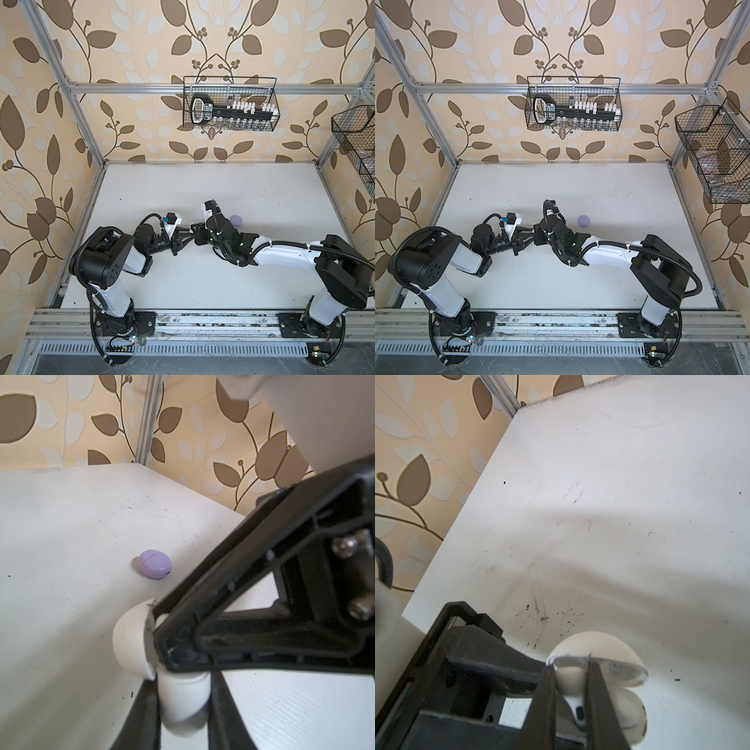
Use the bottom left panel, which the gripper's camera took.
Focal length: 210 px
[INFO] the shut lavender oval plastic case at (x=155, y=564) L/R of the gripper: Left
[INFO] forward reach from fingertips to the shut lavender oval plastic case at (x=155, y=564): 20 cm
